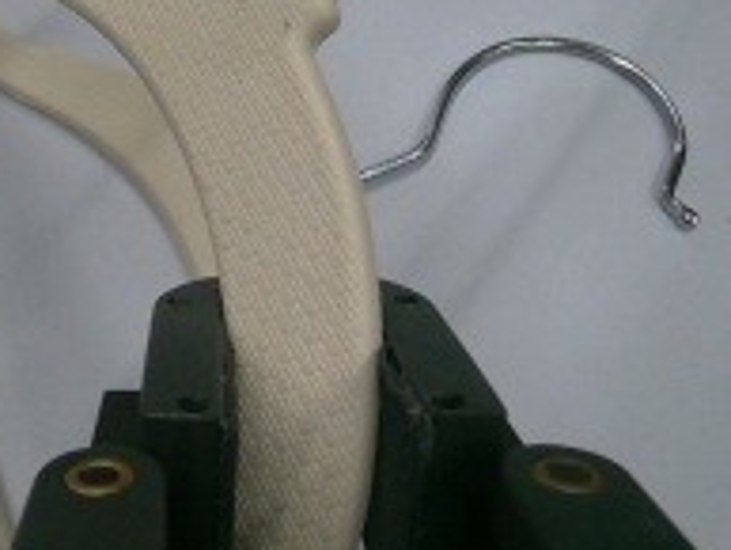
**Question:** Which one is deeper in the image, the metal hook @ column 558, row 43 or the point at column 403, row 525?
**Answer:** The metal hook @ column 558, row 43

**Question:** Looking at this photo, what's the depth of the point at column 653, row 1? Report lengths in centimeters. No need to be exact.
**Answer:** 19 cm

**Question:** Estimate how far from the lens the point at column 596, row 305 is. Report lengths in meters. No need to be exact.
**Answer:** 0.16 m

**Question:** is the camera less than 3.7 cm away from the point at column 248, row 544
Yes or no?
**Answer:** No

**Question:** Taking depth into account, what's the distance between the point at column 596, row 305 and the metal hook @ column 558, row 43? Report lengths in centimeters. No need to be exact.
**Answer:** 6 cm

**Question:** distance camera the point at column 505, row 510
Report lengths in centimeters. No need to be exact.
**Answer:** 7 cm

